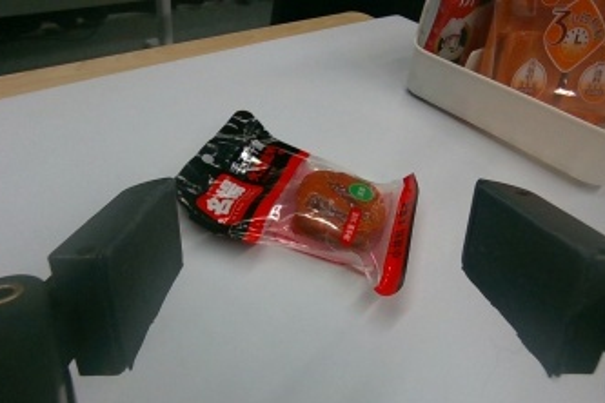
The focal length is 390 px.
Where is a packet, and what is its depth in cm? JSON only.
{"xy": [264, 193], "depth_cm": 25.5}
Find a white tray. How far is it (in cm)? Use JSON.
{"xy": [593, 151], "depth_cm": 32.2}
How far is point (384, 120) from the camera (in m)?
0.374
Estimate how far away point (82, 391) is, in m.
0.165
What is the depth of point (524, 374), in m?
0.206
